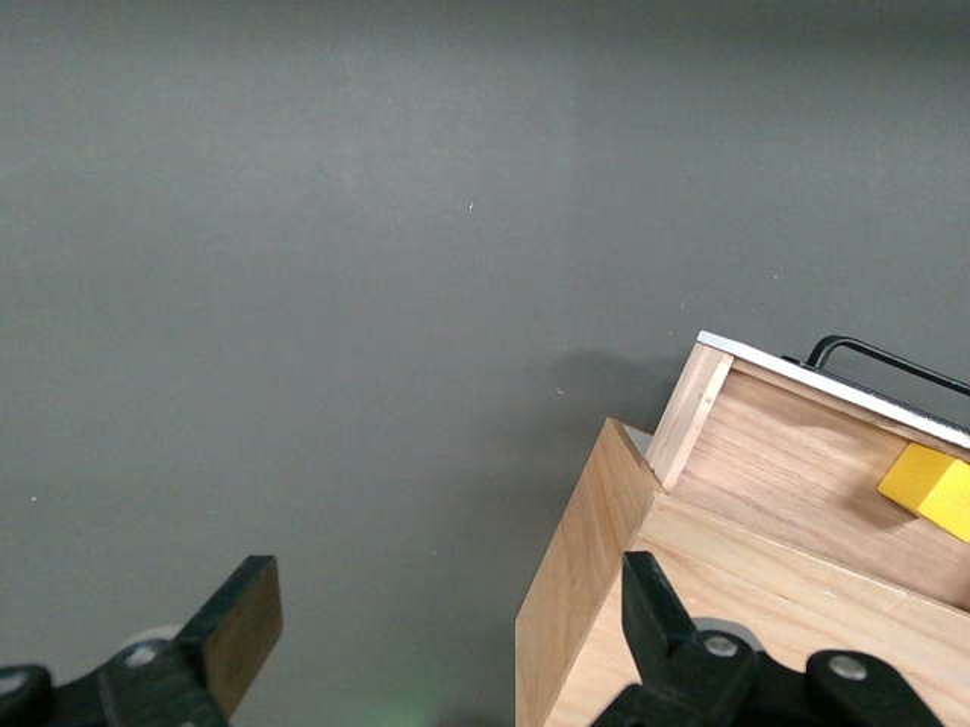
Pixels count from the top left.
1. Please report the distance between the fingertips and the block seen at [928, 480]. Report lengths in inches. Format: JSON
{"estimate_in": 16.7}
